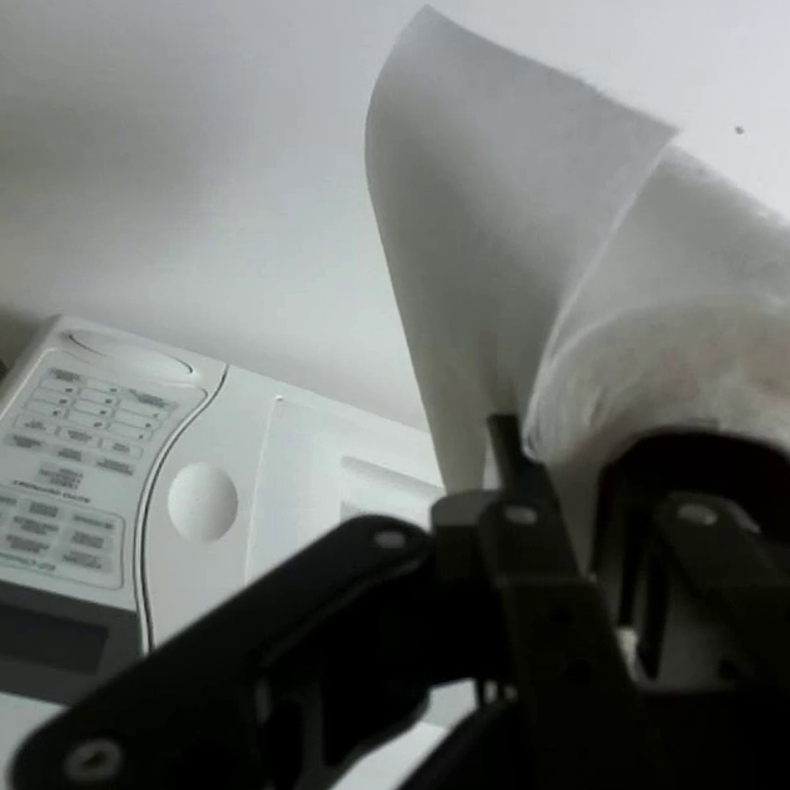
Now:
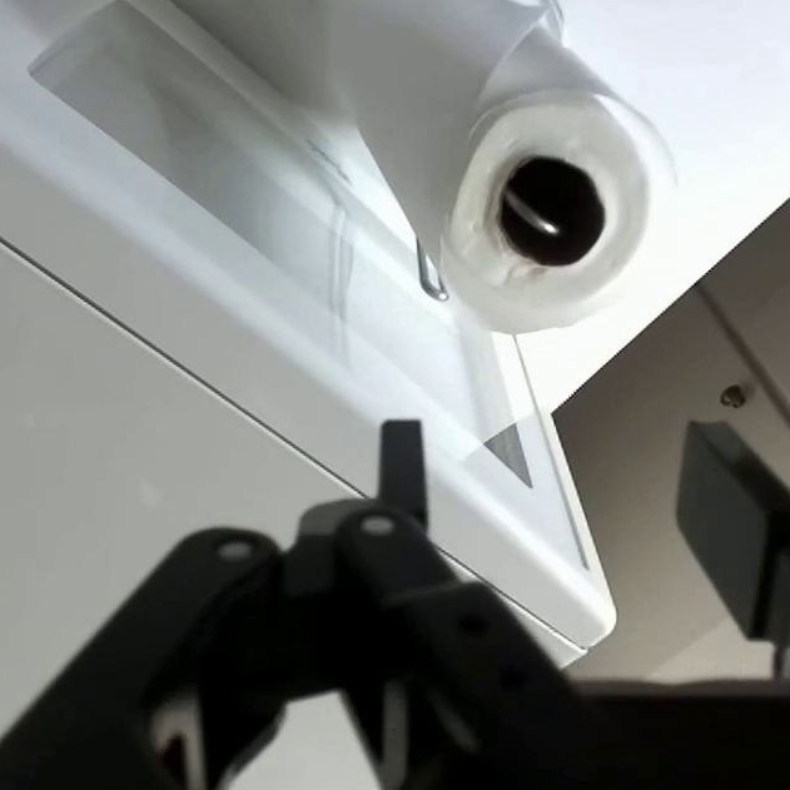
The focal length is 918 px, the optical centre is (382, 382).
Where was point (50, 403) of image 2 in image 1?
out of view
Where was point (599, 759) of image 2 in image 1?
on the gripper
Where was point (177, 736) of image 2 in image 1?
on the gripper
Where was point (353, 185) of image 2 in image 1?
hidden
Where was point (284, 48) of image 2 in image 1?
hidden
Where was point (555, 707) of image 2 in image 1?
on the gripper
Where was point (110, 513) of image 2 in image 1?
out of view
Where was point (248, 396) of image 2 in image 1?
out of view
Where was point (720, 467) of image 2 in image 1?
on the gripper
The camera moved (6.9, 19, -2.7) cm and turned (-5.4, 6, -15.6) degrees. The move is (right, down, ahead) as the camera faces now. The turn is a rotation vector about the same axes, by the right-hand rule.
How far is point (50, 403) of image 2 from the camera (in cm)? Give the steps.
Same point in image 1: out of view, so can't triangulate
Depth ≈ 36.8 cm
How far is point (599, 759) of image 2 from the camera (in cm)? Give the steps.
Same point in image 1: it moves with the camera, so can't triangulate
Depth ≈ 7.5 cm
